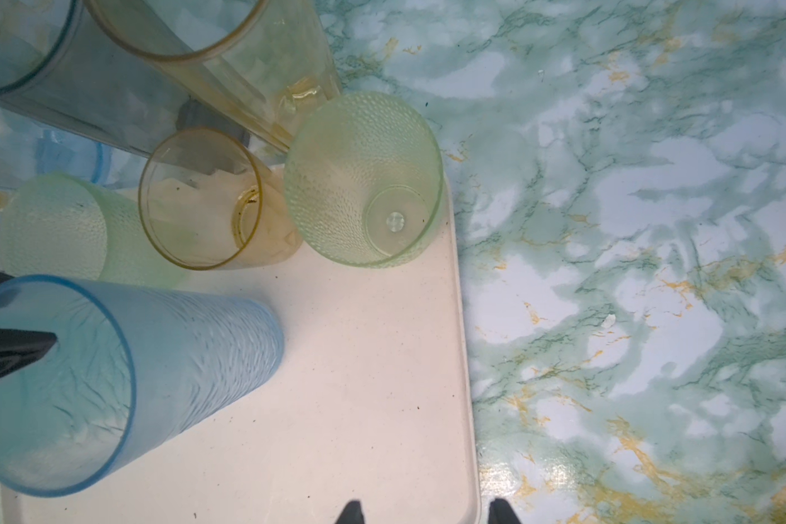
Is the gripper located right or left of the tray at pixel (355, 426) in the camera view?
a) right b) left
a) right
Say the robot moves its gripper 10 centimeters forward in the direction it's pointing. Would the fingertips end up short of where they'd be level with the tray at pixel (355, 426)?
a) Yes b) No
a) Yes
